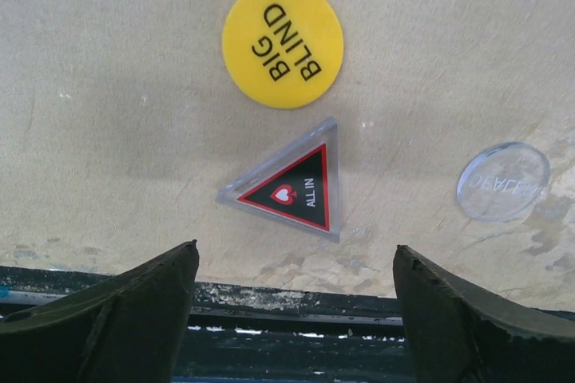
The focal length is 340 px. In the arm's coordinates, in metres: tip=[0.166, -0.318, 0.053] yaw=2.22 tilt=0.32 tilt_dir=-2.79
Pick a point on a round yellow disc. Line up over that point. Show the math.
Round yellow disc: pixel (282, 33)
Where the gripper would land: (291, 205)
Offset right in the image ~ -0.002 m
Offset up in the image ~ 0.082 m
Image right, in the arm's axes = (cos(yaw), sin(yaw)) = (cos(2.22), sin(2.22)) = (-0.605, 0.797)
Image up, in the arm's axes = (-sin(yaw), cos(yaw)) = (-0.797, -0.605)
Move = offset right * image right + offset up * image up = -0.002 * (-0.605, 0.797) + 0.082 * (-0.797, -0.605) = (-0.064, -0.051) m
New position = tip + move = (0.166, -0.318) + (-0.064, -0.051) = (0.102, -0.369) m
Distance to move = sqrt((-0.064)**2 + (-0.051)**2) = 0.082 m
Lined up before moving (within 0.02 m)? 0.082 >= 0.02, so no
